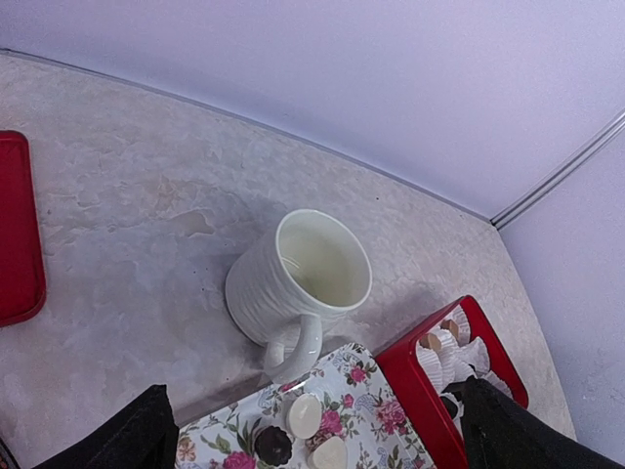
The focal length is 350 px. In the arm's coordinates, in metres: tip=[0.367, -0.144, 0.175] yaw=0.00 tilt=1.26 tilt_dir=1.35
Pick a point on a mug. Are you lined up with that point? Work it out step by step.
Mug: pixel (307, 254)
Spot straight below the gripper: (186, 445)
Error right in the picture ≈ 0.070 m
Error up in the picture ≈ 0.169 m
Picture right, in the arm's axes = (cos(yaw), sin(yaw)) = (cos(0.00), sin(0.00)) = (1.000, 0.000)
Picture up, in the arm's axes = (-sin(yaw), cos(yaw)) = (0.000, 1.000)
Move = error right * picture right + error up * picture up = 0.070 * (1.000, 0.000) + 0.169 * (0.000, 1.000) = (0.070, 0.169) m
Target = tip + move = (0.367, -0.144) + (0.070, 0.169) = (0.437, 0.025) m
Length of the move = sqrt(0.070^2 + 0.169^2) = 0.183 m
Lined up (within 0.02 m)? 0.183 >= 0.02, so no
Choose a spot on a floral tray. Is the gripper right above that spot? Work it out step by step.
Floral tray: pixel (363, 412)
Spot straight below the gripper: (186, 445)
Error right in the picture ≈ 0.160 m
Error up in the picture ≈ 0.047 m
Picture right, in the arm's axes = (cos(yaw), sin(yaw)) = (cos(0.00), sin(0.00)) = (1.000, 0.000)
Picture up, in the arm's axes = (-sin(yaw), cos(yaw)) = (0.000, 1.000)
Move = error right * picture right + error up * picture up = 0.160 * (1.000, 0.000) + 0.047 * (0.000, 1.000) = (0.160, 0.047) m
Target = tip + move = (0.367, -0.144) + (0.160, 0.047) = (0.527, -0.097) m
Length of the move = sqrt(0.160^2 + 0.047^2) = 0.167 m
Lined up (within 0.02 m)? 0.167 >= 0.02, so no
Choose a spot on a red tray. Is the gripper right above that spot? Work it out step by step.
Red tray: pixel (22, 278)
Spot straight below the gripper: (186, 445)
Error right in the picture ≈ -0.146 m
Error up in the picture ≈ 0.079 m
Picture right, in the arm's axes = (cos(yaw), sin(yaw)) = (cos(0.00), sin(0.00)) = (1.000, 0.000)
Picture up, in the arm's axes = (-sin(yaw), cos(yaw)) = (0.000, 1.000)
Move = error right * picture right + error up * picture up = -0.146 * (1.000, 0.000) + 0.079 * (0.000, 1.000) = (-0.146, 0.079) m
Target = tip + move = (0.367, -0.144) + (-0.146, 0.079) = (0.221, -0.065) m
Length of the move = sqrt((-0.146)^2 + 0.079^2) = 0.166 m
Lined up (within 0.02 m)? 0.166 >= 0.02, so no
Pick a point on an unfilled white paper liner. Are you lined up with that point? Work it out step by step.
Unfilled white paper liner: pixel (474, 354)
Spot straight below the gripper: (186, 445)
Error right in the picture ≈ 0.343 m
Error up in the picture ≈ 0.126 m
Picture right, in the arm's axes = (cos(yaw), sin(yaw)) = (cos(0.00), sin(0.00)) = (1.000, 0.000)
Picture up, in the arm's axes = (-sin(yaw), cos(yaw)) = (0.000, 1.000)
Move = error right * picture right + error up * picture up = 0.343 * (1.000, 0.000) + 0.126 * (0.000, 1.000) = (0.343, 0.126) m
Target = tip + move = (0.367, -0.144) + (0.343, 0.126) = (0.710, -0.018) m
Length of the move = sqrt(0.343^2 + 0.126^2) = 0.365 m
Lined up (within 0.02 m)? 0.365 >= 0.02, so no
